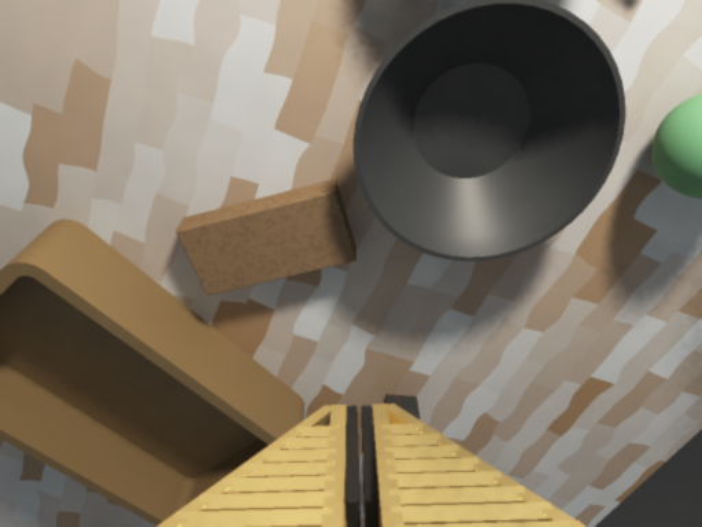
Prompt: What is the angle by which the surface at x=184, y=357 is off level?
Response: About 90 deg.

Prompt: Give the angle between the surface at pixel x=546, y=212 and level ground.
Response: About 53 deg.

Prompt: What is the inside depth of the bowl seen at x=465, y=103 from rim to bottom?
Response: About 0.039 m.

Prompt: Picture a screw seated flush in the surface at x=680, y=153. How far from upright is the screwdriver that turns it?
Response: About 63 deg.

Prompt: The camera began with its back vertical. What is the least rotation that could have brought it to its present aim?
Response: About 59 deg.

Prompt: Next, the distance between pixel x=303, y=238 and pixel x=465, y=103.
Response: About 0.120 m.

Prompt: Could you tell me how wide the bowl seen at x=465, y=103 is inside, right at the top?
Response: About 0.129 m.

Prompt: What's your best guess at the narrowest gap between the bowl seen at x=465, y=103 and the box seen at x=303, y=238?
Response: About 0.028 m.

